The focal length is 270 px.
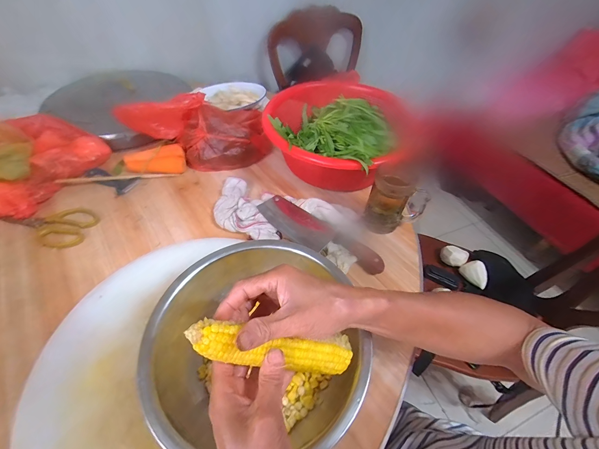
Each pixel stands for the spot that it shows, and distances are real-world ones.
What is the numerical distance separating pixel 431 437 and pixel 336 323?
0.316 m

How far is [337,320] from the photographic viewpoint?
0.269m

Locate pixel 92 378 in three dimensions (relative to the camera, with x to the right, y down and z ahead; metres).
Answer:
(-0.284, 0.211, 0.373)

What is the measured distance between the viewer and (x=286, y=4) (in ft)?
3.837

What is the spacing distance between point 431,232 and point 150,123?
1616 millimetres

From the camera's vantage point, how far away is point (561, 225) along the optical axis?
1.246 metres

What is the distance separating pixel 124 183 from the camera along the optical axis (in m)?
0.673

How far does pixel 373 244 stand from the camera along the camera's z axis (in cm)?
55.7

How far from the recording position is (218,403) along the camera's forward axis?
244 millimetres

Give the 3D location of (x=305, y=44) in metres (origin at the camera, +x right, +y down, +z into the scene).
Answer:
(0.027, -0.762, 1.145)

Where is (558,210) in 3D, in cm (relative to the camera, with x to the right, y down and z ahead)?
(114.7, -6.1, 120.6)

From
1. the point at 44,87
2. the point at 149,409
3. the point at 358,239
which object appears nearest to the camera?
the point at 149,409

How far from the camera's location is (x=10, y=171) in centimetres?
58.3

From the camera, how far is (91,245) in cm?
55.3

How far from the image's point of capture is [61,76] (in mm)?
935

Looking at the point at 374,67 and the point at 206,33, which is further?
the point at 374,67

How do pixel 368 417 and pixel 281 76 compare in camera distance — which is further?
pixel 281 76

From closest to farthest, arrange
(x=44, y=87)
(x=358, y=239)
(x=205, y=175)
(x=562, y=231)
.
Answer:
(x=358, y=239) < (x=205, y=175) < (x=44, y=87) < (x=562, y=231)

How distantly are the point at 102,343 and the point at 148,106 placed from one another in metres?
0.496

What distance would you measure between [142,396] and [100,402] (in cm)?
11.6

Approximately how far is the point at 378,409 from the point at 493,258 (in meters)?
0.802

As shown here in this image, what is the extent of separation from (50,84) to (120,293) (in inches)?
37.10
